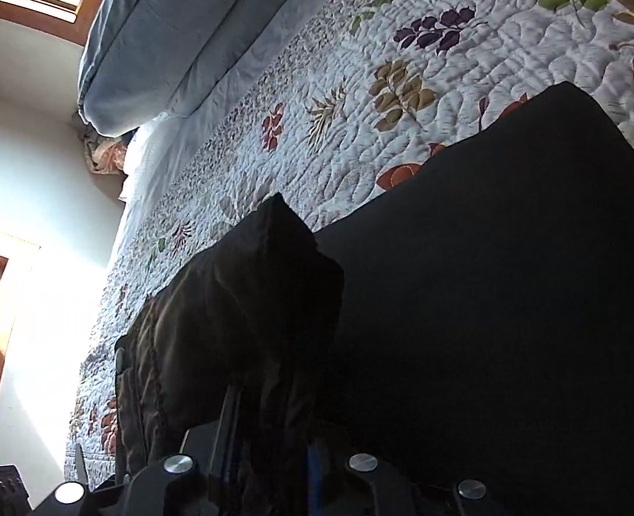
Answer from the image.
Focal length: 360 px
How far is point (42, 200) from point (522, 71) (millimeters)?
2289 millimetres.
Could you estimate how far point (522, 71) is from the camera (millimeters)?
181 millimetres.
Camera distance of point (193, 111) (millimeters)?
1034 millimetres.
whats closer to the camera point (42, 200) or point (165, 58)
Point (165, 58).
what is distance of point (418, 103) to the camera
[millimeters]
251 millimetres.
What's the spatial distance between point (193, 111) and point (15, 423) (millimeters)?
1540 millimetres.
